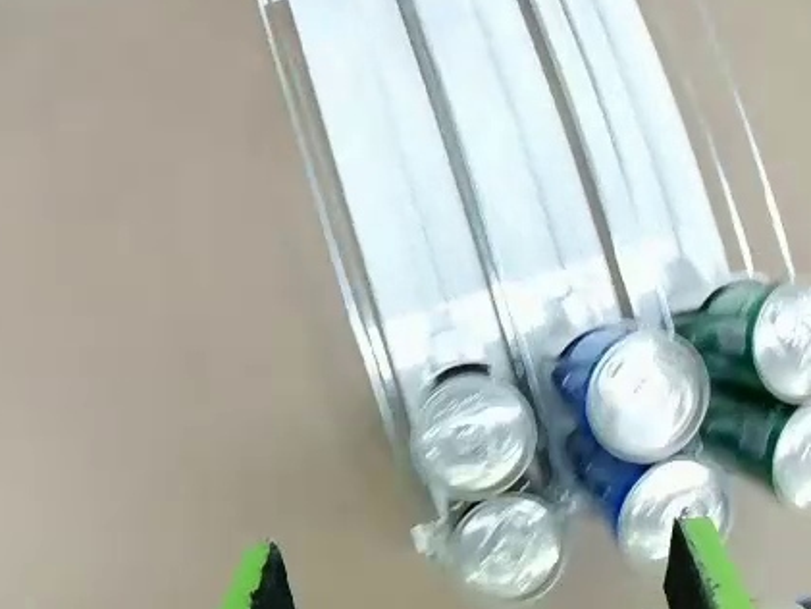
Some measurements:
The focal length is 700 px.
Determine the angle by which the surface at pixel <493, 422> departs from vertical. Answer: 78 degrees
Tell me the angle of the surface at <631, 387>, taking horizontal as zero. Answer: 6 degrees
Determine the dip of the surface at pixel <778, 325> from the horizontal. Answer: 5 degrees
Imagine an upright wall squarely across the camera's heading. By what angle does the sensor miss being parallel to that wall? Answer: 87 degrees
